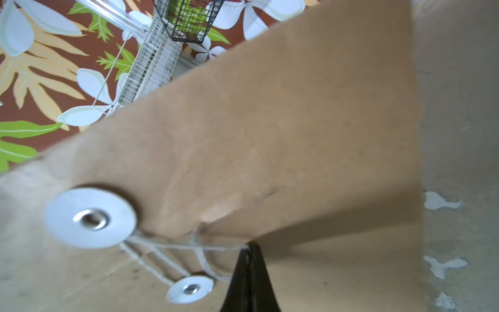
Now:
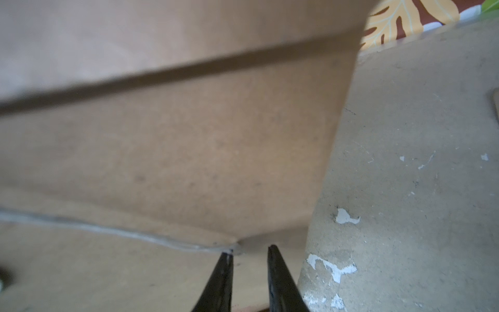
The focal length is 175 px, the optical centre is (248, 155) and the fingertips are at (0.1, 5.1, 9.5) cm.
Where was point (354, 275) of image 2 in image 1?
[465, 270]
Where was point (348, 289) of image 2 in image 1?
[459, 287]
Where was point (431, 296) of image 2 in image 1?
out of view
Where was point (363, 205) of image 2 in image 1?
[463, 184]
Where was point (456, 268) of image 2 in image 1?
out of view
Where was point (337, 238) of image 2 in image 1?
[431, 226]
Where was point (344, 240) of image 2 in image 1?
[441, 229]
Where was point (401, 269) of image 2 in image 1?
out of view
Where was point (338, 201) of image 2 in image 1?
[424, 183]
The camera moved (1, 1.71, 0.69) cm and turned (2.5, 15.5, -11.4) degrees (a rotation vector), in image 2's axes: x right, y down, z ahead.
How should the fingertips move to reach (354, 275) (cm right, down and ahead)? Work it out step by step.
Same point in image 1: (465, 270)
Lens distortion: small
Without the rotation = (465, 270) rotated by (-2.5, -15.5, 11.4) degrees = (358, 283)
Parallax in y = 283 - 275 = 8 px, too small to triangulate
Depth ≈ 21.7 cm
Right of the camera ≈ 13.2 cm
Down from the camera ≈ 13.9 cm
From the fingertips = (right, down, depth) - fingertips = (13.2, 13.9, 21.7) - (0.1, 5.1, 9.5) = (13.1, 8.8, 12.2) cm
Between the fingers? no
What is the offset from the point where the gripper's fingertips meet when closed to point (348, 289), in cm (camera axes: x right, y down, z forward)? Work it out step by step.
Same point in image 1: (459, 287)
Lens distortion: small
Without the rotation = (459, 287) rotated by (-2.5, -15.5, 11.4) degrees = (352, 297)
Parallax in y = 297 - 289 = 8 px, too small to triangulate
Depth ≈ 21.4 cm
Right of the camera ≈ 12.3 cm
Down from the camera ≈ 15.3 cm
From the fingertips = (right, down, depth) - fingertips = (12.3, 15.3, 21.4) - (0.1, 5.1, 9.5) = (12.2, 10.2, 11.9) cm
Between the fingers? no
